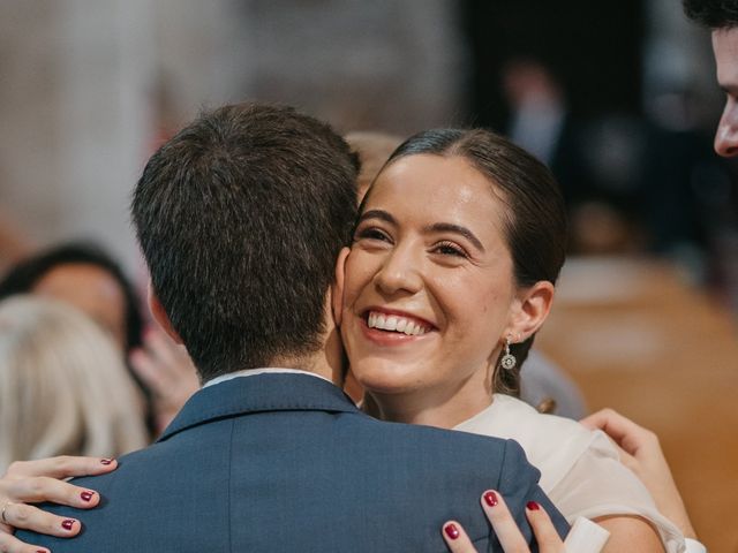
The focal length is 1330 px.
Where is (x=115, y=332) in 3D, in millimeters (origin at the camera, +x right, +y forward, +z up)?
(-841, 4406, -186)

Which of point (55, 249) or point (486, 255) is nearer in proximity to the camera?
point (486, 255)

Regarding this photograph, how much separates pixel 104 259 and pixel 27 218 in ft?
15.6

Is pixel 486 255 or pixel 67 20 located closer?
pixel 486 255

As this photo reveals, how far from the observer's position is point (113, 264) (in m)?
4.50

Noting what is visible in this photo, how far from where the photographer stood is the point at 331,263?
2.11m

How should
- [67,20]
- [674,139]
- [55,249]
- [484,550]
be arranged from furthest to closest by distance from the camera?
[674,139] > [67,20] > [55,249] > [484,550]

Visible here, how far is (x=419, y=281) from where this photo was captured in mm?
2213

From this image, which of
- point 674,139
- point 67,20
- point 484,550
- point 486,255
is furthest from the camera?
point 674,139

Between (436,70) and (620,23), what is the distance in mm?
3198

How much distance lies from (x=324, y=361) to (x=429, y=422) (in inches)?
13.4

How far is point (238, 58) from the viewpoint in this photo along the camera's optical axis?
528 inches

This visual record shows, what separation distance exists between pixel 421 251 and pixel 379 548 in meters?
0.57

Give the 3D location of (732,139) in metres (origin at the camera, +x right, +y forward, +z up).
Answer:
(0.66, 2.42, 0.25)

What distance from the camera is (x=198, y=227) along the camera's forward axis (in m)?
2.04

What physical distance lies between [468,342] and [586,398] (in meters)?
5.10

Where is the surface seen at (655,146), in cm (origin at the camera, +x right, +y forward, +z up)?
(250, 1159, 113)

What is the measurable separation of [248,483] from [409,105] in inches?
463

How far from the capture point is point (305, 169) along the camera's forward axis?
2061mm

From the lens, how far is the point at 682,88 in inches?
481

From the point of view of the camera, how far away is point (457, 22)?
582 inches

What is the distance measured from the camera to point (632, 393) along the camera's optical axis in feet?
24.7

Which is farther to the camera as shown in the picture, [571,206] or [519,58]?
[519,58]
